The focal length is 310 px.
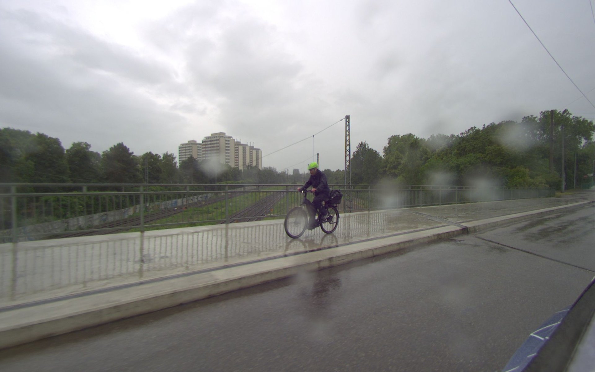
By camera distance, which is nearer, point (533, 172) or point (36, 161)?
point (533, 172)

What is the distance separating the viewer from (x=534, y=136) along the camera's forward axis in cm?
7166

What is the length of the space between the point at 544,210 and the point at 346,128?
16.4 metres

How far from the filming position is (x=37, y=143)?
64159 millimetres

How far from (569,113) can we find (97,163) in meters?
109

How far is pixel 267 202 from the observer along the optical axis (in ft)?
34.1

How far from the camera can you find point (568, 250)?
273 inches

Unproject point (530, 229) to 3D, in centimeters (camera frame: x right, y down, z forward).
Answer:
(786, 151, 1022)

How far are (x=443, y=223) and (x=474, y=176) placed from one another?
47503mm

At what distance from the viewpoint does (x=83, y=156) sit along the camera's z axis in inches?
2916

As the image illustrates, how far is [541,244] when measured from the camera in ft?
25.2

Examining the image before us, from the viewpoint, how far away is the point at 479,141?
166 ft

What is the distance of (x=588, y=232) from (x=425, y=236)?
638 cm

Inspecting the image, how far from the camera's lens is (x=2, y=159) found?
42421 millimetres

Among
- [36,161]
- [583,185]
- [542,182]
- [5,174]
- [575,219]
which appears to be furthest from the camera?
[583,185]

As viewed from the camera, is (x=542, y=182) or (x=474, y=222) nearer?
(x=474, y=222)

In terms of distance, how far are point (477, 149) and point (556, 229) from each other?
155 ft

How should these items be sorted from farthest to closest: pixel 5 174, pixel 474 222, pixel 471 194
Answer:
1. pixel 5 174
2. pixel 471 194
3. pixel 474 222

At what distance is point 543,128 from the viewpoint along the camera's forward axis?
75149 mm

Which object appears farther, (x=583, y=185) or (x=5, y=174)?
(x=583, y=185)

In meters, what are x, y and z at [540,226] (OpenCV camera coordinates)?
(9.08, 1.55, 11.30)

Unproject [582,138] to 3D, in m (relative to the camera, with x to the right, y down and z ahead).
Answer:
(64.13, -9.34, 68.20)

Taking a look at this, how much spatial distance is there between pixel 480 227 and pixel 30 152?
81027 mm
